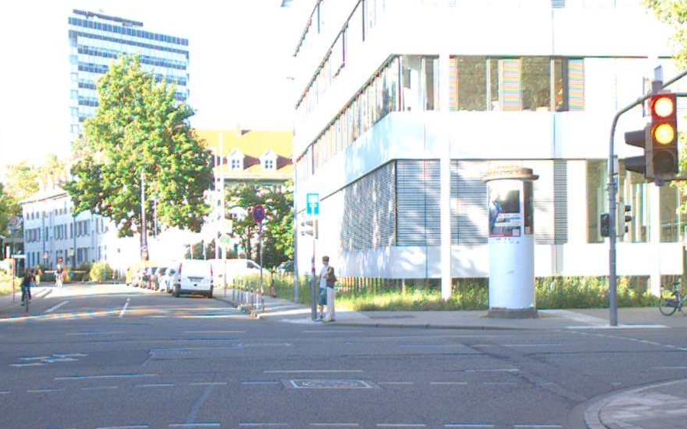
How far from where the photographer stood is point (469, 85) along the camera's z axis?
52.6 metres

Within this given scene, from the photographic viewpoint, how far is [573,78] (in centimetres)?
4819

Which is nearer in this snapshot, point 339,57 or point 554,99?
point 554,99

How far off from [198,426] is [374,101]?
136 ft

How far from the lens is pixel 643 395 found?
15038 millimetres

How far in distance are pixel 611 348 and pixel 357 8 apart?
37.6 m

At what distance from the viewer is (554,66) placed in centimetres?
4813

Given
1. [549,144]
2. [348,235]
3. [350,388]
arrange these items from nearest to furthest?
[350,388]
[549,144]
[348,235]

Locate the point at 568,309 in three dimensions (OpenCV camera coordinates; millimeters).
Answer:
(6970, 2811, 38740)

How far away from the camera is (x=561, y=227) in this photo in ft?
157

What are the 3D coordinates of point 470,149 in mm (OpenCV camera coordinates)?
(4792, -2324, 47399)

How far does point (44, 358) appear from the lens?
21.9 metres

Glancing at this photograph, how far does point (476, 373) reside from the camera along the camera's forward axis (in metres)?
17.9

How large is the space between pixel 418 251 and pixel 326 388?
103ft

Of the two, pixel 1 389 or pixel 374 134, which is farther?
pixel 374 134

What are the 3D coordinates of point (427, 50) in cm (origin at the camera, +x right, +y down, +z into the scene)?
(316, -586, 4736)

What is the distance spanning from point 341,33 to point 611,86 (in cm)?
1900

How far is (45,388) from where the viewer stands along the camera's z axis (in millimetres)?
16611

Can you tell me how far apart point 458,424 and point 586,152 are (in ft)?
120

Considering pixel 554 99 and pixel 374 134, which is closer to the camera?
pixel 554 99

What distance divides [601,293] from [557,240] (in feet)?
22.4

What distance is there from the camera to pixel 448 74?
43433 millimetres

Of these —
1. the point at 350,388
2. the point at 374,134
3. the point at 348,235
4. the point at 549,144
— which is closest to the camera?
the point at 350,388
